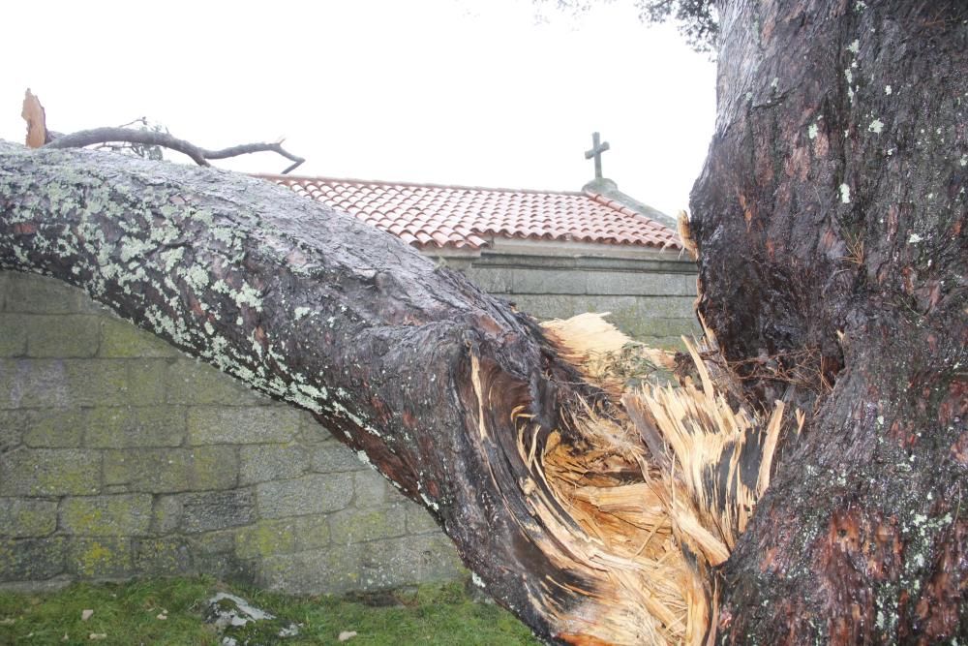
**What depth does the camera see the thin twig at [168, 143] at?**
310 centimeters.

**How far would I have to move to get from the thin twig at [168, 143] to the spot at pixel [936, 392] in a straight line?**
255 centimeters.

**how far away is the spot at pixel [610, 370] from the camera in this shot**
241 centimeters.

**Could you figure out which of the spot at pixel [936, 392] and the spot at pixel [268, 230] is farther away?**
The spot at pixel [268, 230].

**Where along the depth axis is the spot at pixel [814, 138], counting from the camera?**
214 centimeters.

**How far is the spot at pixel [268, 230] located from the spot at pixel [610, 370]?**
99 centimeters.

